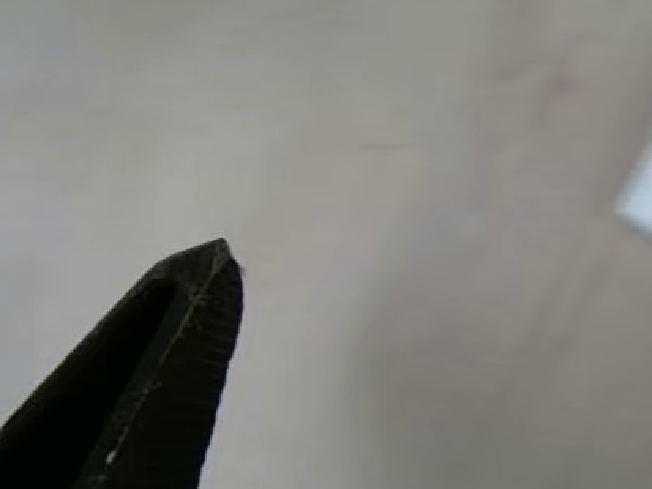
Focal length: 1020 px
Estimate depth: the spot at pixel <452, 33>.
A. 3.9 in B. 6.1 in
B. 6.1 in
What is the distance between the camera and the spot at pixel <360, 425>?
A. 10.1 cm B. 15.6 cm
B. 15.6 cm
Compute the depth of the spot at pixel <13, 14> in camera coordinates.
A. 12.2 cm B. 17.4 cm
B. 17.4 cm
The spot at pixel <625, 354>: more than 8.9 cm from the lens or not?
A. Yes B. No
A. Yes
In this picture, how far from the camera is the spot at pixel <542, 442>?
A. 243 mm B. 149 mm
B. 149 mm
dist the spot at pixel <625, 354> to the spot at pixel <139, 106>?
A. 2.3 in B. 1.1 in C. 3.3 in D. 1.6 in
C. 3.3 in
